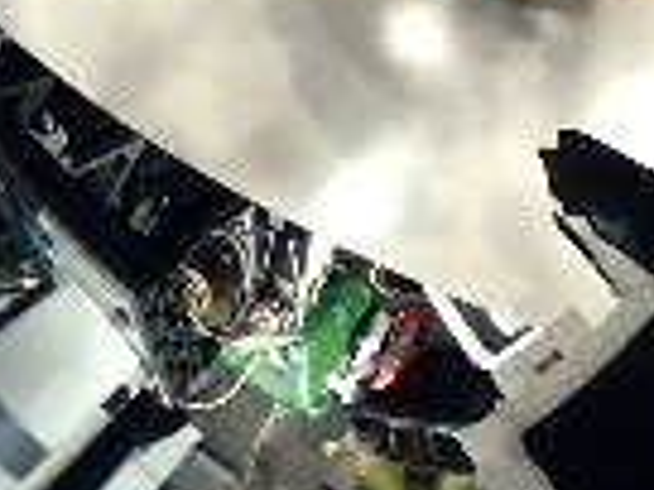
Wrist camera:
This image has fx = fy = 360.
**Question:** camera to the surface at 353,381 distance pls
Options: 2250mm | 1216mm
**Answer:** 1216mm

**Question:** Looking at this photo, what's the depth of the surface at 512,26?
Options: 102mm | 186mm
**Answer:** 102mm

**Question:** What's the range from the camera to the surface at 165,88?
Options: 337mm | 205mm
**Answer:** 205mm

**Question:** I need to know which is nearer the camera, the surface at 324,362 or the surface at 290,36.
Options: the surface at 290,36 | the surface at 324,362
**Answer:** the surface at 290,36

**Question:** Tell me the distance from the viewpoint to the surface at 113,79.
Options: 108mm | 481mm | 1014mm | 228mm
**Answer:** 228mm

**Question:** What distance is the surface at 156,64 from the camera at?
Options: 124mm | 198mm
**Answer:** 198mm

